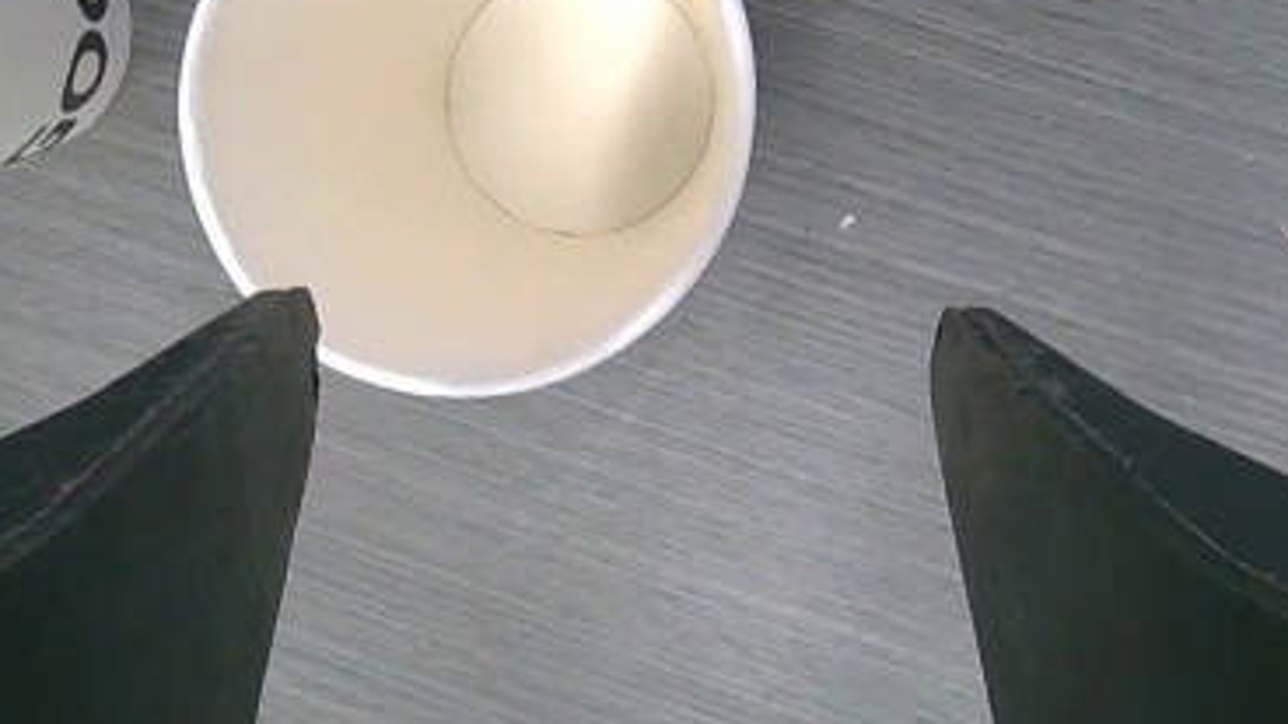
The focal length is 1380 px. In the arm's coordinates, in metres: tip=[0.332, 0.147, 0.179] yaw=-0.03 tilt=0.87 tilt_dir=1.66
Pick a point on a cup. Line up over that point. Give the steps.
Cup: pixel (470, 75)
Where the gripper would land: (674, 285)
Error right in the image ≈ -0.057 m
Error up in the image ≈ 0.036 m
Image right, in the arm's axes = (cos(yaw), sin(yaw)) = (cos(-0.03), sin(-0.03)) = (1.000, -0.030)
Image up, in the arm's axes = (-sin(yaw), cos(yaw)) = (0.030, 1.000)
Move = error right * image right + error up * image up = -0.057 * (1.000, -0.030) + 0.036 * (0.030, 1.000) = (-0.056, 0.038) m
Goal = tip + move = (0.332, 0.147) + (-0.056, 0.038) = (0.276, 0.185) m
Length of the move = sqrt((-0.056)^2 + 0.038^2) = 0.068 m
Lined up already (within 0.02 m)? 0.068 >= 0.02, so no
